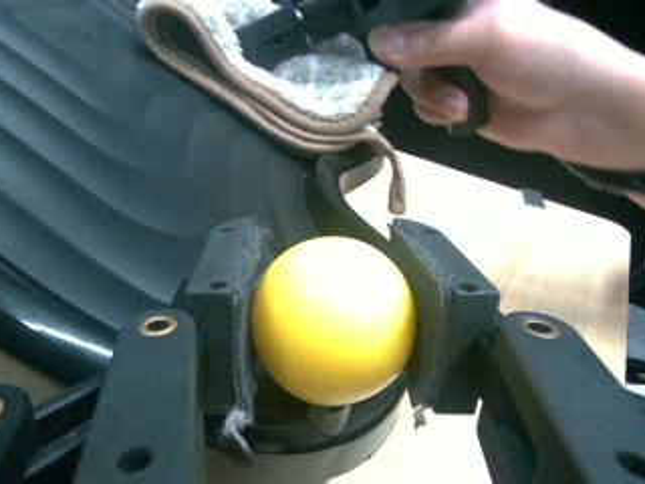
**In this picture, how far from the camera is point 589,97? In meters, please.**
0.232 meters

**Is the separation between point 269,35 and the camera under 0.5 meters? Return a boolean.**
true

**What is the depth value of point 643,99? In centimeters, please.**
22.9 centimeters

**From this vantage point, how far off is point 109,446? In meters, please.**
0.048 meters

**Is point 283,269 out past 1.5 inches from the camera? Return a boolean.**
true

